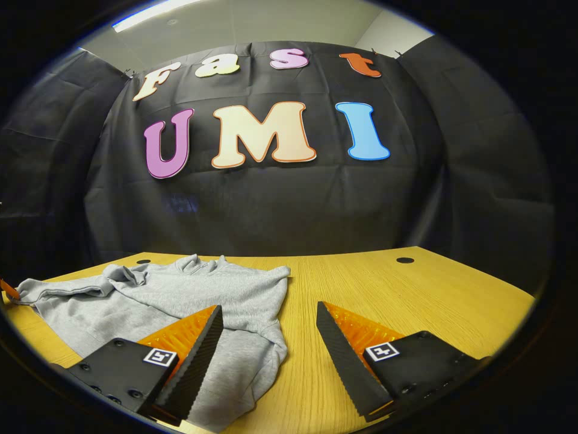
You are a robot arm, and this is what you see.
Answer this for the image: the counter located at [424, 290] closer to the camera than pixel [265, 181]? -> yes
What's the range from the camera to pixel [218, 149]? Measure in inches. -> 25
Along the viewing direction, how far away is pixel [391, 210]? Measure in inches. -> 26
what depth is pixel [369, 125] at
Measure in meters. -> 0.63
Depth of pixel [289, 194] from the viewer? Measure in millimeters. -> 651
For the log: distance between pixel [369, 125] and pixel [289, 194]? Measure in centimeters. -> 45
